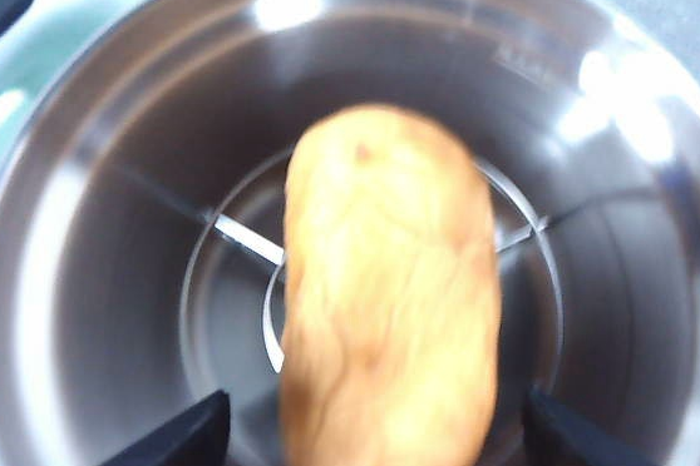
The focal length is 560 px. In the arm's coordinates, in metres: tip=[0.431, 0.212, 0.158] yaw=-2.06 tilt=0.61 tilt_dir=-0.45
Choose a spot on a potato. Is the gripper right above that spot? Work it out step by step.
Potato: at (389, 351)
Spot straight below the gripper: (379, 407)
Offset right in the image ≈ 0.002 m
Offset up in the image ≈ 0.010 m
Image right, in the arm's axes = (cos(yaw), sin(yaw)) = (cos(-2.06), sin(-2.06)) = (-0.470, -0.883)
Image up, in the arm's axes = (-sin(yaw), cos(yaw)) = (0.883, -0.470)
Move = offset right × image right + offset up × image up = 0.002 × (-0.470, -0.883) + 0.010 × (0.883, -0.470) = (0.008, -0.006) m
Goal = tip + move = (0.431, 0.212) + (0.008, -0.006) = (0.439, 0.206) m
Length of the move = √(0.008² + (-0.006)²) = 0.010 m
Lined up (within 0.02 m)? 0.010 < 0.02, so yes
